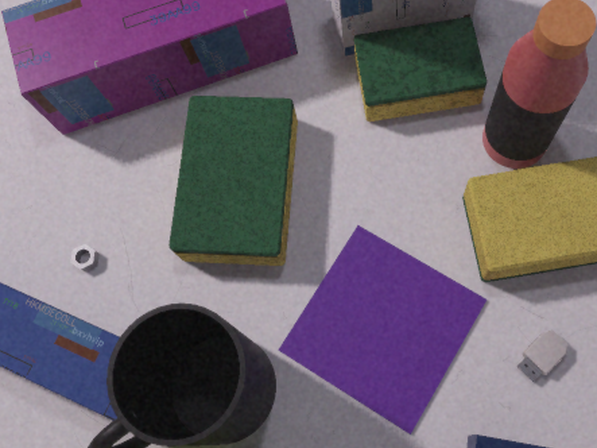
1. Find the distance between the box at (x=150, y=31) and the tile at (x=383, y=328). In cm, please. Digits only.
26
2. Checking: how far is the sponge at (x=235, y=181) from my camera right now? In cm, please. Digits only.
47
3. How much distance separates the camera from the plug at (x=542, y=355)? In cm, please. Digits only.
43
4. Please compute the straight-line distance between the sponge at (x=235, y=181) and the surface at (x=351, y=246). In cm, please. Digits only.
9
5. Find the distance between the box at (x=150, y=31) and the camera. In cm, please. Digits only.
47
